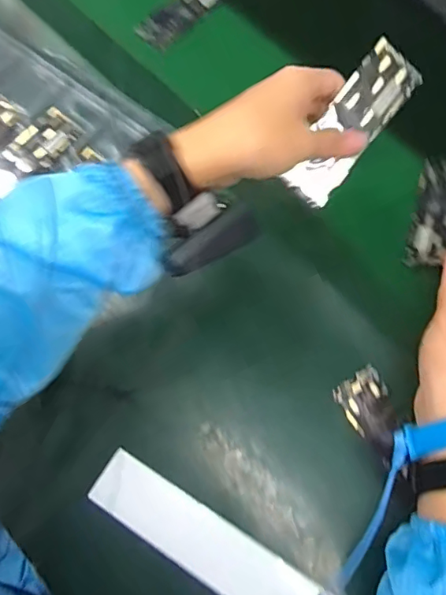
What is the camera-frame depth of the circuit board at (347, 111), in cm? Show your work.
Edge pixels: (403, 56), (295, 194)
Real span across the line of sight ~ 13.8 cm
Span in the image = sqrt((403 - 295)**2 + (194 - 56)**2) = 175 px
Focal length ~ 500 px
Distance from the camera = focal length * real span / span in the image = 500 * 13.8 / 175 = 39.4 cm
